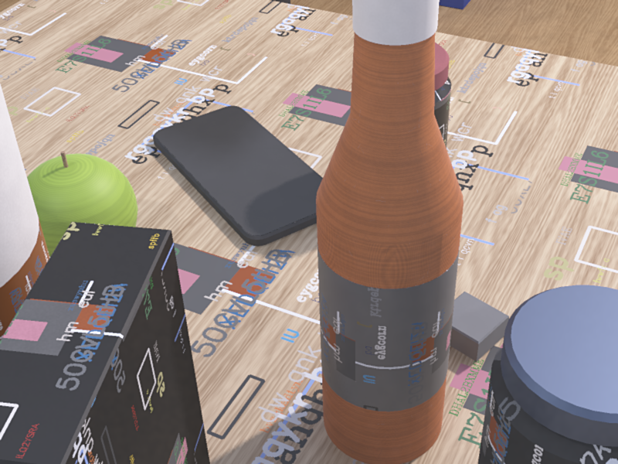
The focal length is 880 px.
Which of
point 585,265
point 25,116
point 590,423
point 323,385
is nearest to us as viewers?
point 590,423

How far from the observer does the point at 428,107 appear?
0.324 m

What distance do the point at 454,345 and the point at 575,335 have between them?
0.194 metres

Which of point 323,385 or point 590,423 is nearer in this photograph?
point 590,423

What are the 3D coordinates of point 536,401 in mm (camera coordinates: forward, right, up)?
(274, 71, -53)

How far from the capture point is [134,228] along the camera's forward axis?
0.289m

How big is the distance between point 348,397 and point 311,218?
0.604ft

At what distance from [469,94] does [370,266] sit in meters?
0.380

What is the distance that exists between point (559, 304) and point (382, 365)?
4.03 inches

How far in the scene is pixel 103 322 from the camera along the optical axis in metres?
0.256

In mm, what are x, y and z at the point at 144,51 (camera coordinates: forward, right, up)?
(767, -142, 156)

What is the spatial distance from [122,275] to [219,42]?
0.536m

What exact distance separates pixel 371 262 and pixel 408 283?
18 mm

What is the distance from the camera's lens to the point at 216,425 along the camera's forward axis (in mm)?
447

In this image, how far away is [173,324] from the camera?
11.80 inches

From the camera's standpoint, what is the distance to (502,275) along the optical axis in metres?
0.528

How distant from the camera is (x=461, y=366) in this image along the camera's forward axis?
47.3 cm

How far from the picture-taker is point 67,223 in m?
0.501

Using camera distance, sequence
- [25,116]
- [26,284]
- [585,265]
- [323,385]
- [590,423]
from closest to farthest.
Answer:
1. [590,423]
2. [26,284]
3. [323,385]
4. [585,265]
5. [25,116]

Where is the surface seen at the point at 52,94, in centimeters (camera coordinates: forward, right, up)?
(71.3, -20.7, 11.1)

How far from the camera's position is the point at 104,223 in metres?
0.508
